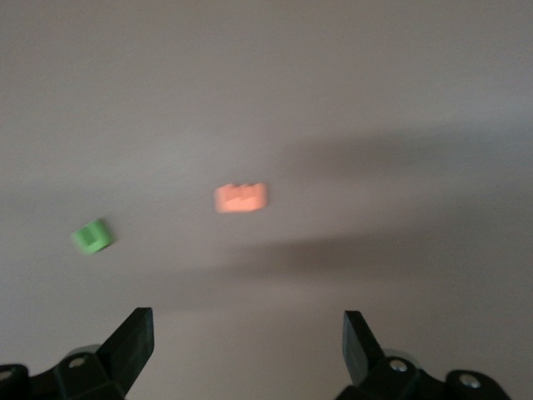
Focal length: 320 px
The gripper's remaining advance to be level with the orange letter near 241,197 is 9.6 cm.
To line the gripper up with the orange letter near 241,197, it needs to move 1.1 cm left.
